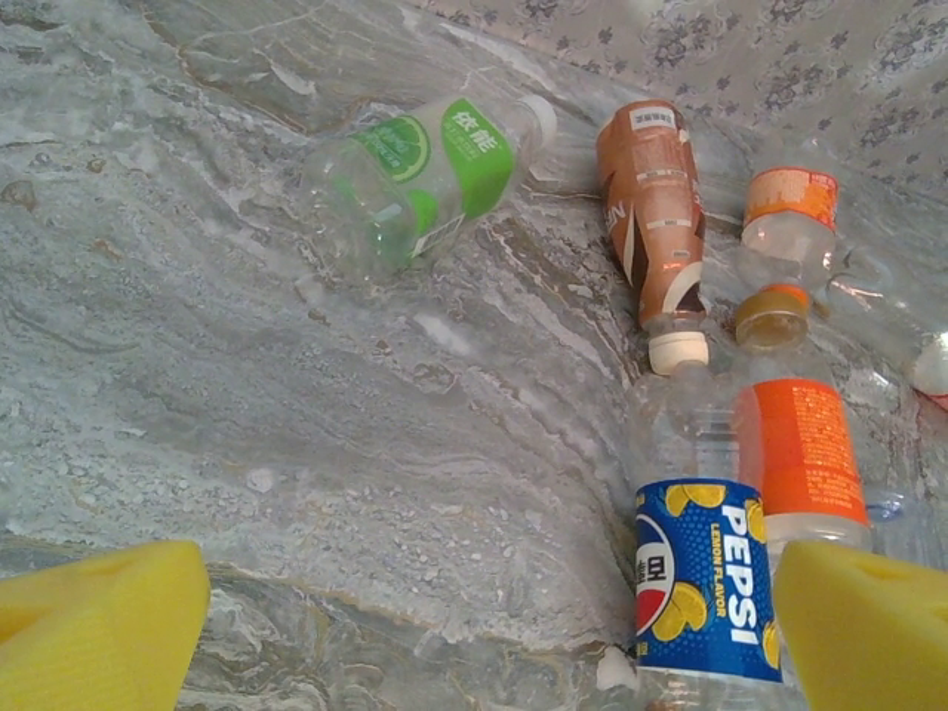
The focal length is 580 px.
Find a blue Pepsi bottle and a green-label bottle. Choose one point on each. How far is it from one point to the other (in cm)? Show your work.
Blue Pepsi bottle: pixel (710, 594), depth ≈ 23.2 cm
Green-label bottle: pixel (422, 165), depth ≈ 27.1 cm
Gap in the image plane ≈ 22.0 cm
Depth gap = 27.1 - 23.2 = 3.9 cm
Straight-line distance = √(gap in the image plane² + depth gap²) = √(22.0² + 3.9²) = 22.3 cm
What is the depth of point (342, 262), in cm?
30.0
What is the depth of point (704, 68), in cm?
47.9
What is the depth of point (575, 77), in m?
0.443
